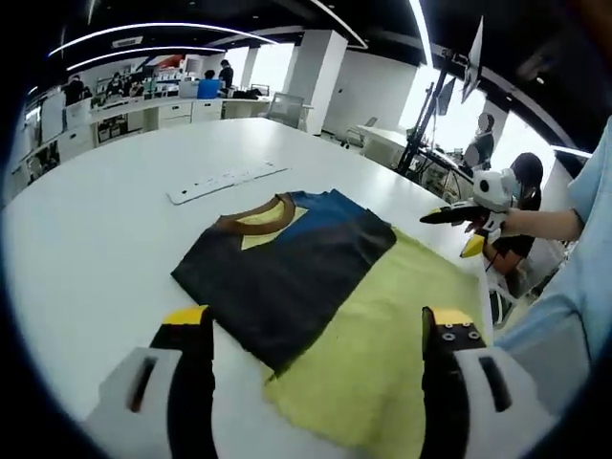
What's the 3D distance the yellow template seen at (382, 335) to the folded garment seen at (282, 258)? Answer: 0.151 metres
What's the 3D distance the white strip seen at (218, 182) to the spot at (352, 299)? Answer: 0.317 metres
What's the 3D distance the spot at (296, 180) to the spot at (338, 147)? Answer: 0.460 metres
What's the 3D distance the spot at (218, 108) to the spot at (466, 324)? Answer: 2.537 metres
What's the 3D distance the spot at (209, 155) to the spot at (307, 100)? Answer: 4.097 metres
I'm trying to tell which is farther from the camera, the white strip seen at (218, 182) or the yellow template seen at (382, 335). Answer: the white strip
